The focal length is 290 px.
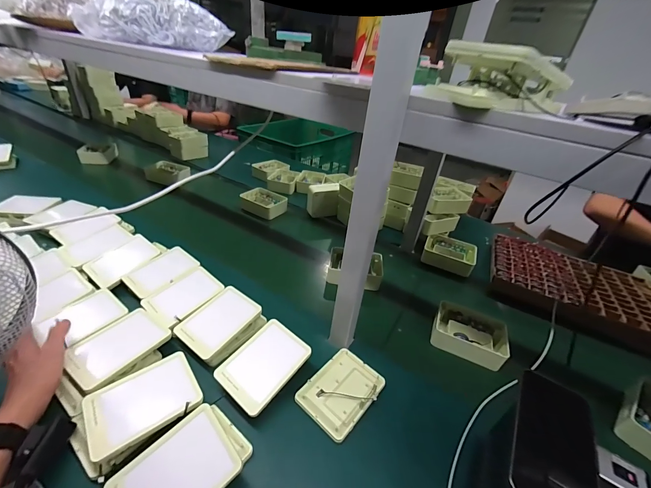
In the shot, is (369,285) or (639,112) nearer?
(639,112)

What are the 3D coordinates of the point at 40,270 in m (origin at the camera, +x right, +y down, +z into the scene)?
(-0.550, 0.051, 0.562)

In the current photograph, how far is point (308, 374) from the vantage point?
513 millimetres

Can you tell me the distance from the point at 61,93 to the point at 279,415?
2293 mm

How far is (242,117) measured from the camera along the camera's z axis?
182.1 centimetres

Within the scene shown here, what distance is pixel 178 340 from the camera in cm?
52.1

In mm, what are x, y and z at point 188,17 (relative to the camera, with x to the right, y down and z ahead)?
(-318, -529, 677)

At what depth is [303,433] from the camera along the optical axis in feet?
1.462

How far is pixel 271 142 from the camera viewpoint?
1517mm

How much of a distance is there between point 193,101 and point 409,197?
164.9 cm

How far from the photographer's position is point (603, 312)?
687mm

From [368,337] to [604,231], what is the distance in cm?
92.8

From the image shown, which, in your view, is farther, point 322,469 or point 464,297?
point 464,297

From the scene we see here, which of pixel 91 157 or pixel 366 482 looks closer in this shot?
pixel 366 482

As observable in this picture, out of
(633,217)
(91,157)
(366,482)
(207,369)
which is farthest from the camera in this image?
(91,157)

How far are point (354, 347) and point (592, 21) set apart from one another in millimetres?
2411

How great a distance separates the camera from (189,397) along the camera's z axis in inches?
16.87

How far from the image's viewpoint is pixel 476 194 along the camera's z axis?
2.289 metres

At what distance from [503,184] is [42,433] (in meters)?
2.645

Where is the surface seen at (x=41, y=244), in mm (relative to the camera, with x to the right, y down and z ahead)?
(-659, 2, 676)

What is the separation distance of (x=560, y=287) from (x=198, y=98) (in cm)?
205.7

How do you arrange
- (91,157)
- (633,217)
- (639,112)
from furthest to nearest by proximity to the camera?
(91,157)
(633,217)
(639,112)

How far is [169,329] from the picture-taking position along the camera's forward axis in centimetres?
51.9
